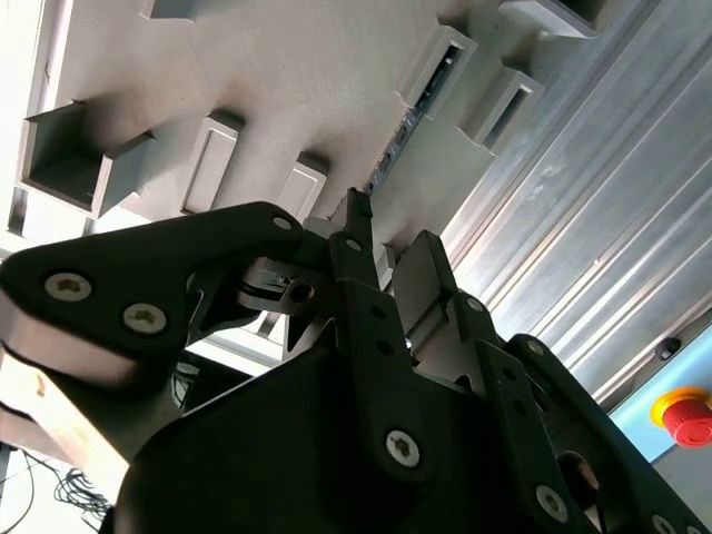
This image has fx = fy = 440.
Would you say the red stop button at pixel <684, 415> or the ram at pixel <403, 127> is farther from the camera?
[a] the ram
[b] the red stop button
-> b
